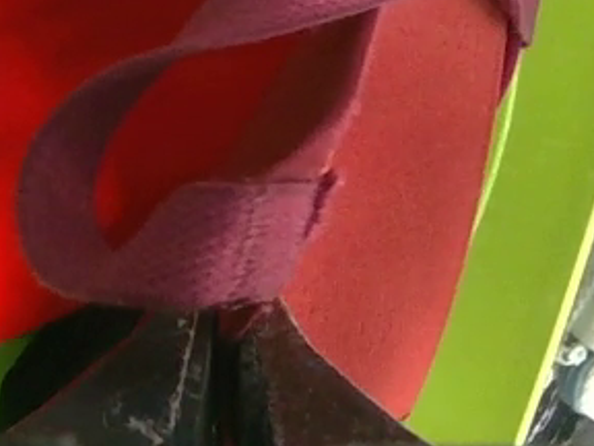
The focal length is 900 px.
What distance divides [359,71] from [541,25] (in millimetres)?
210

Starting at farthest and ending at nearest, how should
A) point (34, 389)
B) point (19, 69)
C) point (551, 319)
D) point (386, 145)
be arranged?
point (551, 319) > point (34, 389) > point (386, 145) > point (19, 69)

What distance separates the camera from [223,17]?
112 millimetres

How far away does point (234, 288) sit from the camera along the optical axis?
0.381ft

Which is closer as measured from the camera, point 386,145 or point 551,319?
point 386,145

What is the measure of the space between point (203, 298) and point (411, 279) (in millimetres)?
96

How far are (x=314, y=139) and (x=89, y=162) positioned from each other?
3.5 centimetres

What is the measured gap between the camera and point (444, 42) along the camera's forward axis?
18.2 centimetres

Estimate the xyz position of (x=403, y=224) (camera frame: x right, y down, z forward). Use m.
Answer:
(0.022, 0.000, 0.192)

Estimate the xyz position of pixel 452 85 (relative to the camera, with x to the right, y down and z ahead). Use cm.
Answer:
(3.3, -2.9, 19.1)

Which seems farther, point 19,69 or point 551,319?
point 551,319

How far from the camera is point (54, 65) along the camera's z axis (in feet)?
0.521

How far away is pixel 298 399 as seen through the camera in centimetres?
8.7

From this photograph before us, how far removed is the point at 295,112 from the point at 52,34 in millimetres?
59

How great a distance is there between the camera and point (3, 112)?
15.9 cm

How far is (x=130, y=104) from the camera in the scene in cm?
13.3

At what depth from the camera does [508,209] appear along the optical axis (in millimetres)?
343

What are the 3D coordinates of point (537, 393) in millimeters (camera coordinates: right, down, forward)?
(94, 66, 362)

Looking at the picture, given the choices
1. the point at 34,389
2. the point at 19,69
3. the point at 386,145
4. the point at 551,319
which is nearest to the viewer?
the point at 19,69

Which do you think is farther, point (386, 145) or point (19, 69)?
point (386, 145)

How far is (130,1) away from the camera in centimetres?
16.1
